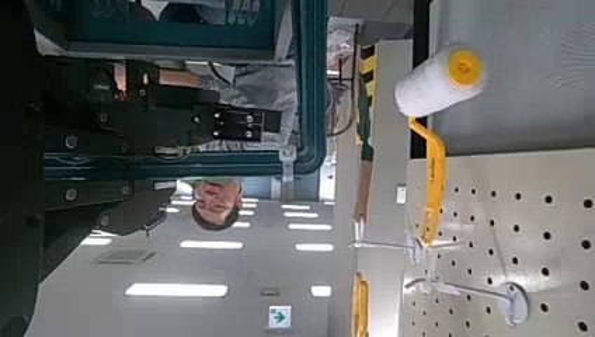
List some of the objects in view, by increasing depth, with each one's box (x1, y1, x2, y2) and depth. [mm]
1. white pegboard: [400, 150, 595, 337], 260 mm
2. yellow tool handle: [408, 118, 446, 247], 261 mm
3. metal pegboard hook: [404, 278, 529, 327], 270 mm
4. ceiling light: [310, 285, 331, 298], 3719 mm
5. ceiling light: [125, 284, 227, 298], 3927 mm
6. ceiling light: [295, 244, 334, 251], 4430 mm
7. ceiling light: [180, 240, 243, 250], 4742 mm
8. ceiling light: [288, 223, 333, 230], 4878 mm
9. ceiling light: [283, 212, 319, 219], 5093 mm

